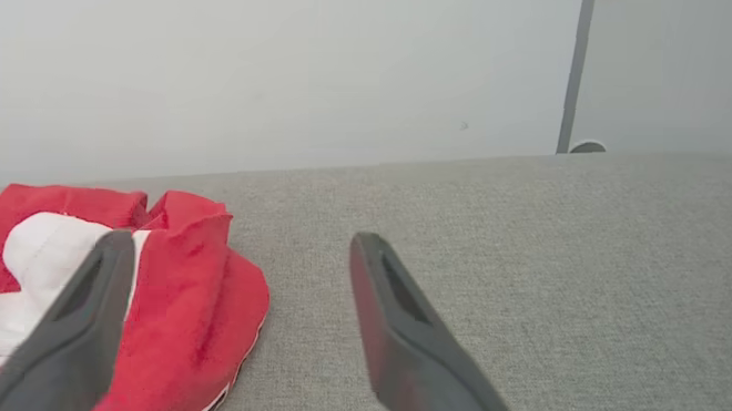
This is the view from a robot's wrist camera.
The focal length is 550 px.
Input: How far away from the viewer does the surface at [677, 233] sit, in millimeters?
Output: 370mm, roughly.
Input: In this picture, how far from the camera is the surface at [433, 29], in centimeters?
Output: Somewhere near 58.0cm.
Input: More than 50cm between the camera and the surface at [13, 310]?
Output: No
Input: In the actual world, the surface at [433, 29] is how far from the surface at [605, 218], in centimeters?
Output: About 28.4cm.
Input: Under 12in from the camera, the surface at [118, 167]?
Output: No
